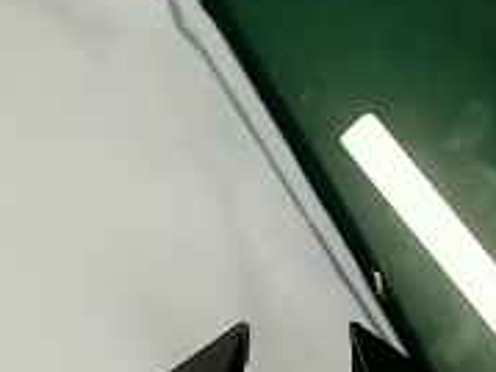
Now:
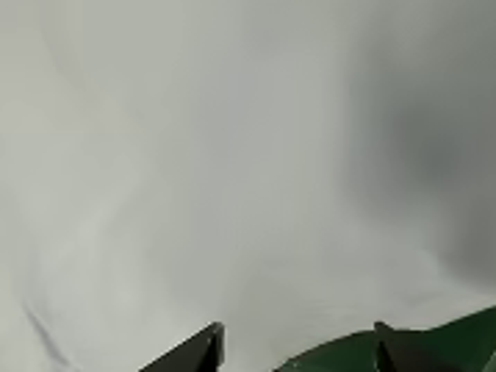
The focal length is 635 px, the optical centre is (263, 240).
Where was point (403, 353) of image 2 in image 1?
on the gripper
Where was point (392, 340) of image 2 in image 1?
on the gripper
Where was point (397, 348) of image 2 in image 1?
on the gripper
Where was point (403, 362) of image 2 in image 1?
on the gripper
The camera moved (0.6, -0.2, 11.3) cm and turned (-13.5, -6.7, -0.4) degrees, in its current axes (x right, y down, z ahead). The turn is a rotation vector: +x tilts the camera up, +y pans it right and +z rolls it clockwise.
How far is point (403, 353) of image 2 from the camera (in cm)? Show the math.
Same point in image 1: it moves with the camera, so can't triangulate
Depth by eye ≈ 16.8 cm
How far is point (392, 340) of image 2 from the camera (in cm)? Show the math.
Same point in image 1: it moves with the camera, so can't triangulate
Depth by eye ≈ 17.9 cm
